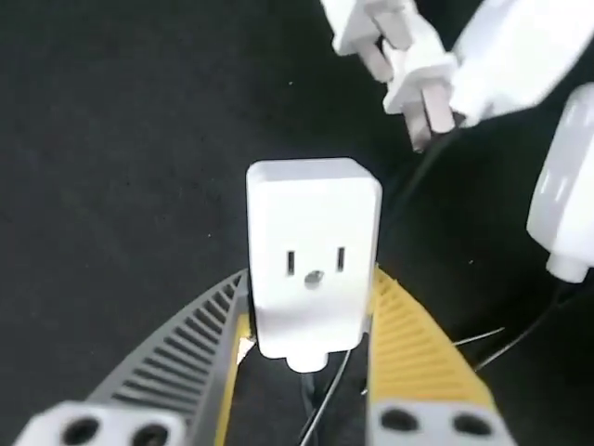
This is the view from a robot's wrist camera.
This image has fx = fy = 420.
How far away from the viewer does the white outlet socket @ (312, 255) sit?
Maybe 11 centimetres.
In this picture, how far from the camera is the surface at (213, 42)?
Estimated at 18 centimetres.
Please report how much more distance separates the camera from the surface at (245, 378) than from the surface at (380, 105).
I'd say 4 centimetres.
Depth reading at the surface at (88, 79)?
Roughly 20 centimetres.
Depth comparison between the surface at (285, 221) and the surface at (381, 163): which is farther?
The more distant is the surface at (381, 163).
Can you tell how far the surface at (200, 274) is from the camera?
It's 21 centimetres away.
